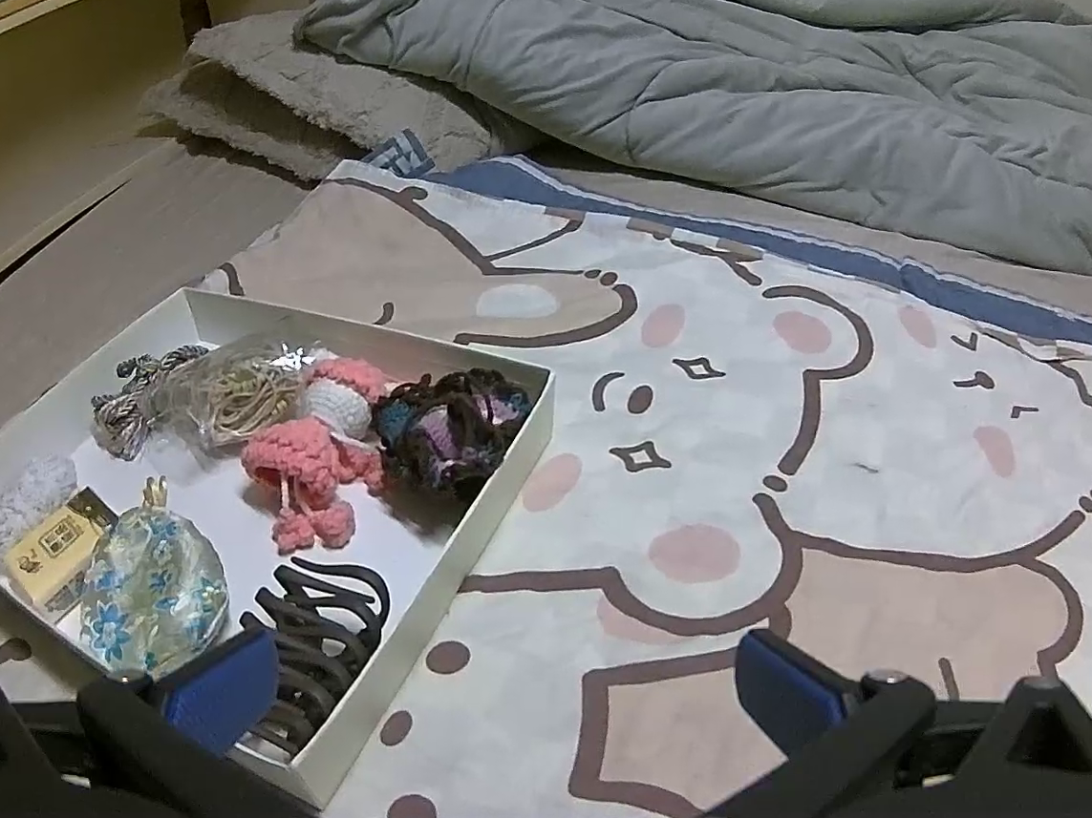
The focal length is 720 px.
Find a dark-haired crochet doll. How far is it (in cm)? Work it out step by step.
Pixel: (446, 431)
Endpoints: (408, 486), (473, 370)
Size in the image = √((473 − 408)² + (486 − 370)²) = 133 px
Actual size ≈ 7.5 cm
Distance = focal length × actual size ÷ size in the image = 720 × 7.5 ÷ 133 = 40.6 cm
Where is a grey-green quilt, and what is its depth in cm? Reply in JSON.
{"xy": [987, 121], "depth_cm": 60.9}
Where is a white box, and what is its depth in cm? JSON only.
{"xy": [409, 553], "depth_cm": 37.3}
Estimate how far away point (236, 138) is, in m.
0.777
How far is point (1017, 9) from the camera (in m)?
0.673
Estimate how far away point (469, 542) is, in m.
0.344
